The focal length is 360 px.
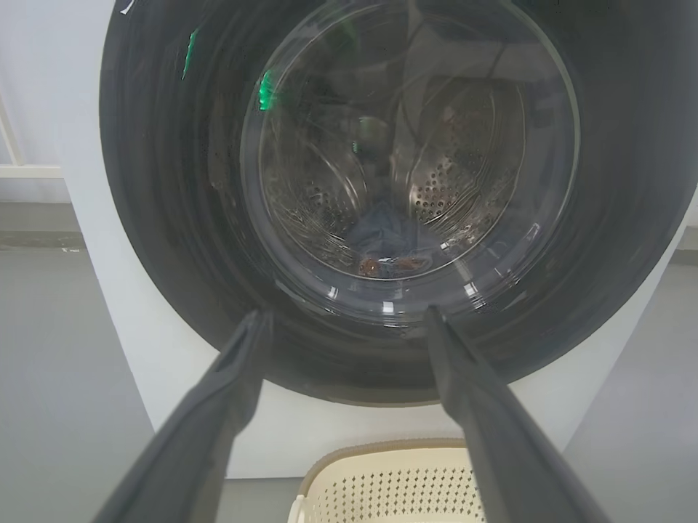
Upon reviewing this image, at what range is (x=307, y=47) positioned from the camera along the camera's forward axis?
0.289m

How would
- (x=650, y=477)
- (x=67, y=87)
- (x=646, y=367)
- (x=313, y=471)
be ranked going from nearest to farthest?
1. (x=67, y=87)
2. (x=313, y=471)
3. (x=650, y=477)
4. (x=646, y=367)

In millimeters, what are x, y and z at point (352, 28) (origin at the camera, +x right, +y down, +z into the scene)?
(3, -181, 282)

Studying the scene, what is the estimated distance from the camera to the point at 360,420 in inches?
18.76

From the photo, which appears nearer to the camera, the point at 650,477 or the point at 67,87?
the point at 67,87

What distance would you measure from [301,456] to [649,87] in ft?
1.912

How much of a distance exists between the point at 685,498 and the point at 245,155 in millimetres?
889

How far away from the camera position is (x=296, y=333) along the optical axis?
1.266 feet

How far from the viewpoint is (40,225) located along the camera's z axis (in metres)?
1.058

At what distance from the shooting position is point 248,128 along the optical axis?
0.318m

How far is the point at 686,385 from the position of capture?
82.5 cm

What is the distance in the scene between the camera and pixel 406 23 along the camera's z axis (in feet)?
0.933

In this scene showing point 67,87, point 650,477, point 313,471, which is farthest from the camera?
point 650,477

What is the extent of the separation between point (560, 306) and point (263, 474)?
0.484 metres

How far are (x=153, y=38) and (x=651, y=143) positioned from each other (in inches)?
15.60

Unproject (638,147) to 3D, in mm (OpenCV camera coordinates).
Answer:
(247, -98, 295)

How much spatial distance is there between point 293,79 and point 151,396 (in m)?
0.432

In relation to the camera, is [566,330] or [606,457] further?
[606,457]

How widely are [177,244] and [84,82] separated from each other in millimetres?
143

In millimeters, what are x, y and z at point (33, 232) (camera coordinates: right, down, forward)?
(-915, -85, 1030)

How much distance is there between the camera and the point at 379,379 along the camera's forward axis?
0.407 m

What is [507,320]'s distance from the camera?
386 millimetres

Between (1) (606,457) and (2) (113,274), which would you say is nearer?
(2) (113,274)
